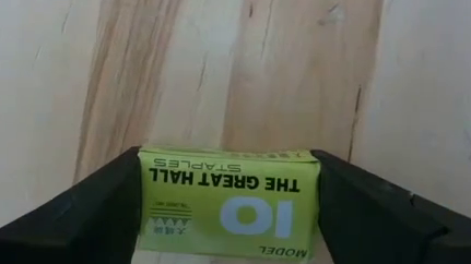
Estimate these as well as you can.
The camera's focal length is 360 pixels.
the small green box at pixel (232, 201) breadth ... 1.1 inches.
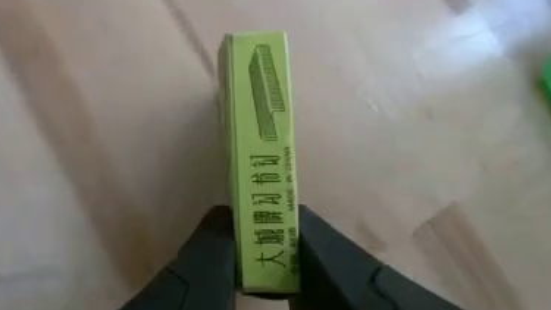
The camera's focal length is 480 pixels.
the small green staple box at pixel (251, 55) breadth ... 0.5 inches.
